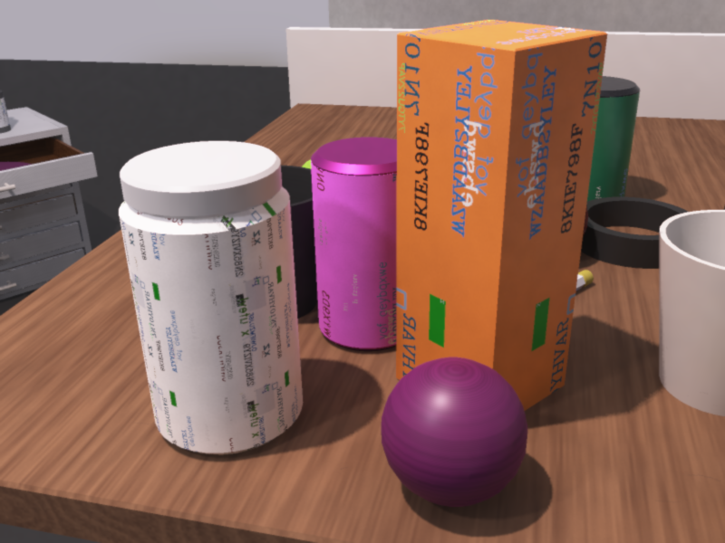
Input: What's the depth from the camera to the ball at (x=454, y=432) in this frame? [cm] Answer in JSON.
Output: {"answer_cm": 30.3}
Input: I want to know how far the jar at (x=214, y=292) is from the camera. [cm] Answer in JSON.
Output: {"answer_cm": 32.7}
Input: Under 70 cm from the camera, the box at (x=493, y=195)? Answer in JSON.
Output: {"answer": true}
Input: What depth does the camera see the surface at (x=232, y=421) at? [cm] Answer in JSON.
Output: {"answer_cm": 35.9}
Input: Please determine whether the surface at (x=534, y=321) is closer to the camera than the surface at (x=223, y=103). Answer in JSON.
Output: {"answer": true}
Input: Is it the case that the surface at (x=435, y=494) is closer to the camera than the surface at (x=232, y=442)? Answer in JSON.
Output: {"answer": true}
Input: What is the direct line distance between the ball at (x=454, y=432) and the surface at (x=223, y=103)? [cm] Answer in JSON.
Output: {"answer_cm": 400.3}
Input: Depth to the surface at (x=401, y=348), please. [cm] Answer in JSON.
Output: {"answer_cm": 41.9}
